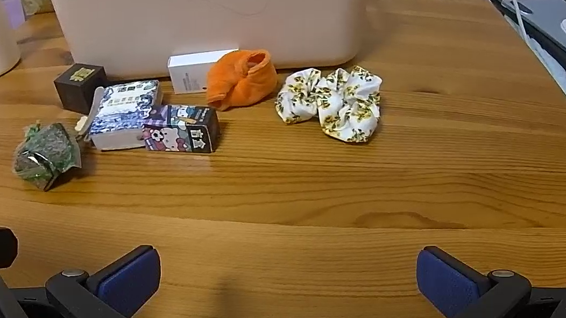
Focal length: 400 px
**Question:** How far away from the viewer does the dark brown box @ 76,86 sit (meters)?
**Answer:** 0.289 meters

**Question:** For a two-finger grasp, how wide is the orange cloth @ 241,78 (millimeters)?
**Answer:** 52 millimeters

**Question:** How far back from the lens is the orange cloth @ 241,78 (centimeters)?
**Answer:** 29.3 centimeters

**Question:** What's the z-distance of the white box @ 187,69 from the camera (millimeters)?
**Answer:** 307 millimeters

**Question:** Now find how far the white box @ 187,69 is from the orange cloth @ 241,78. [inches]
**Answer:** 1.9 inches

